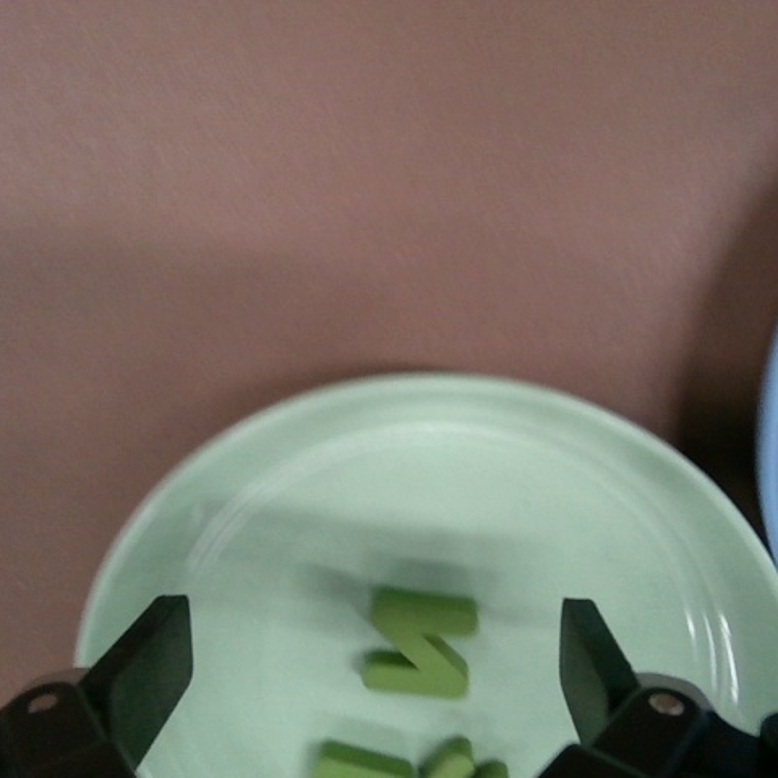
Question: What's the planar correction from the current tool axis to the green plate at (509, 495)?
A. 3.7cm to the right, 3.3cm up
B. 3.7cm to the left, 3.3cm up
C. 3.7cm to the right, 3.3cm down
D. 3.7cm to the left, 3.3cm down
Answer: A

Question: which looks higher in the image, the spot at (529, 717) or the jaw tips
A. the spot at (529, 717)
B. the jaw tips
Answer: B

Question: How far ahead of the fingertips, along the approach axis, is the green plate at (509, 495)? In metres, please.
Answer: 0.018m

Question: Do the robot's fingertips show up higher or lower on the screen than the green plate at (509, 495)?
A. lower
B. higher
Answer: A

